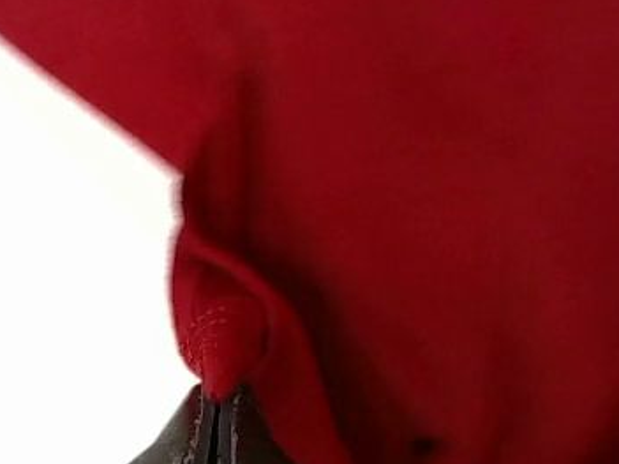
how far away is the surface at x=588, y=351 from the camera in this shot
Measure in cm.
16 cm
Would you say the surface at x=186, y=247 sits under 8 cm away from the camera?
no
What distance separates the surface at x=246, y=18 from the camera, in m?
0.16 m
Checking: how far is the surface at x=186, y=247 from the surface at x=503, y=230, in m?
0.07 m
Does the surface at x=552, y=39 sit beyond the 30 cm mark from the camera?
no
